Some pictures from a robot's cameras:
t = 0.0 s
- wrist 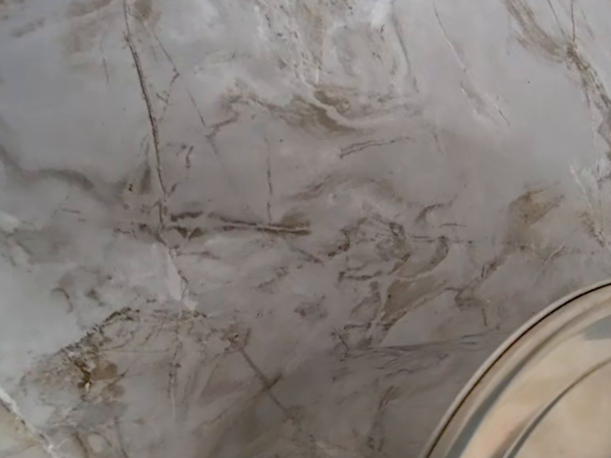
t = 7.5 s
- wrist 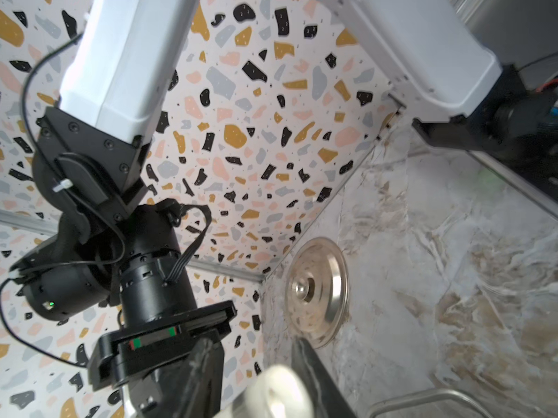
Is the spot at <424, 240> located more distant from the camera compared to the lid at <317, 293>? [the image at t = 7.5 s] No.
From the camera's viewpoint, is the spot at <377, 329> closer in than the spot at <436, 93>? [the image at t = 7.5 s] No.
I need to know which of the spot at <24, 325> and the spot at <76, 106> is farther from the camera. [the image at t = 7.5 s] The spot at <24, 325>.
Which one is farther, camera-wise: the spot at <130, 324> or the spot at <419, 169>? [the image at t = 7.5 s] The spot at <419, 169>.
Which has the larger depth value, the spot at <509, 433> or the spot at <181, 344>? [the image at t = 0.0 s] The spot at <181, 344>.
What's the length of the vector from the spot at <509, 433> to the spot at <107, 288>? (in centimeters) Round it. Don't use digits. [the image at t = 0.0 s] Nineteen centimetres.
